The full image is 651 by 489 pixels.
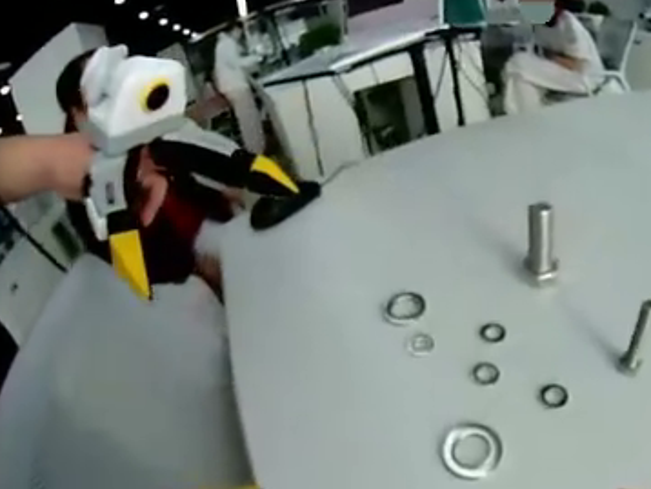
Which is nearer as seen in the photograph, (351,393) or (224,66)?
(351,393)

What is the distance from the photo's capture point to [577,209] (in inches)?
13.09

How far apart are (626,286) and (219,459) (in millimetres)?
340

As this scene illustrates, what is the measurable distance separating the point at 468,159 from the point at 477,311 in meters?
0.300

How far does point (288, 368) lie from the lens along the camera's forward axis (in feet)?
0.954

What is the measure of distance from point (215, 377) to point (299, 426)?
112 mm

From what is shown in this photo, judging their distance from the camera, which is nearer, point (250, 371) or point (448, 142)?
point (250, 371)

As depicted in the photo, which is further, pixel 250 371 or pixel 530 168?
pixel 530 168

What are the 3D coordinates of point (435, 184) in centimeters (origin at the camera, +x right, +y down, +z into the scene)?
(13.2, -7.7, 46.3)

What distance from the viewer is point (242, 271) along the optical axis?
44.4cm

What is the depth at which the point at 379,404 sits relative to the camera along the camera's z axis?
0.233 metres

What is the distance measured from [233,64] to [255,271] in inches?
134.07

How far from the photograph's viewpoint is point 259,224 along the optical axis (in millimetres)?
507

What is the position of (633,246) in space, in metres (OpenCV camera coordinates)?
(0.267, -0.013, 0.264)

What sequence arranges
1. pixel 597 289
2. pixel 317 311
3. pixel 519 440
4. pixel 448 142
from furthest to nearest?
pixel 448 142 → pixel 317 311 → pixel 597 289 → pixel 519 440

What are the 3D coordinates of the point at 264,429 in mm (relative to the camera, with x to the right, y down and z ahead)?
(-48, 127, 249)

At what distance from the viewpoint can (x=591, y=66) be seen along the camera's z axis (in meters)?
1.580

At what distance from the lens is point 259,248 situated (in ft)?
1.561

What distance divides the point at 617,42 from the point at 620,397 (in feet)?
8.139

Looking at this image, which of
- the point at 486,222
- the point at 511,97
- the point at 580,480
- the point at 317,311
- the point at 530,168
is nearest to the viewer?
the point at 580,480

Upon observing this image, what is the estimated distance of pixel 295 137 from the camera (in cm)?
203.5

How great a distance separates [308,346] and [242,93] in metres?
3.497

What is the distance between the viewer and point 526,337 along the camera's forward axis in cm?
23.2
